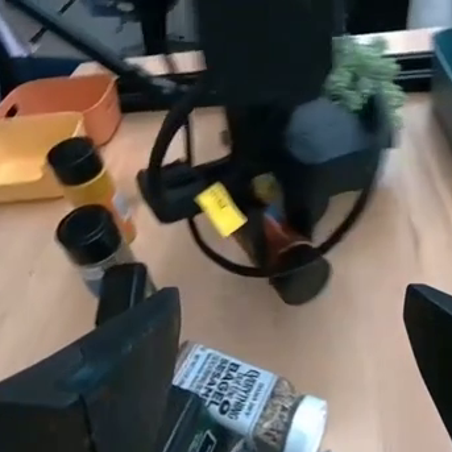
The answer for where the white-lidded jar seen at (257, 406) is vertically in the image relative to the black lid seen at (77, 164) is down.
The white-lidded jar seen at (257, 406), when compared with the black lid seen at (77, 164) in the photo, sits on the right.
